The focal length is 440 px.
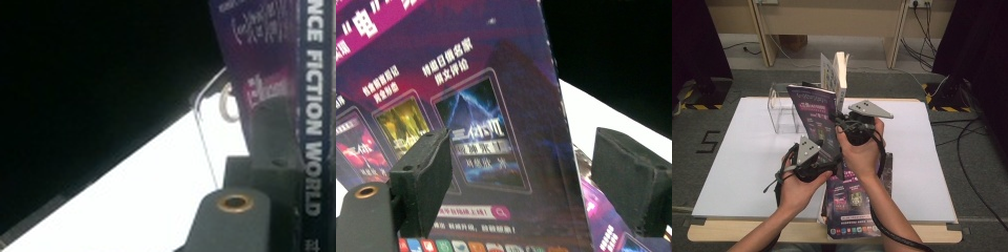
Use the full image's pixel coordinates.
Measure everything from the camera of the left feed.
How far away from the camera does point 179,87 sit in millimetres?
1621

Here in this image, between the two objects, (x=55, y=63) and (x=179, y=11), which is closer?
(x=55, y=63)

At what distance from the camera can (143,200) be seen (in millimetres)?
516

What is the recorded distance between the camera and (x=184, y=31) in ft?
5.128

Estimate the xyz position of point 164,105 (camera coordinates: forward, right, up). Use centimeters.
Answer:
(159.6, -0.7, 7.3)

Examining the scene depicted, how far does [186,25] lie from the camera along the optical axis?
1560mm

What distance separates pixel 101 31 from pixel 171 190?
94.8 centimetres

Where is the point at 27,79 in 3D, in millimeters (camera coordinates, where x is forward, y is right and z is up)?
(1269, -364, 127)

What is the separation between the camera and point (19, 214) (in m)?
1.367

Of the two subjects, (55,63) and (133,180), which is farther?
(55,63)

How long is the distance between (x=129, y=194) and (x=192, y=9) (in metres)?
1.144

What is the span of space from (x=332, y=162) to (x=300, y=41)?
2.5 centimetres

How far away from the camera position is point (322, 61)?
7.5cm

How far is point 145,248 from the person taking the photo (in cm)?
45.4

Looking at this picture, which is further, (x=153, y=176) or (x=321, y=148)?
(x=153, y=176)

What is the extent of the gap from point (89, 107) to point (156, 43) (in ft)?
1.012

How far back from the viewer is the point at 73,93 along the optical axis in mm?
1370
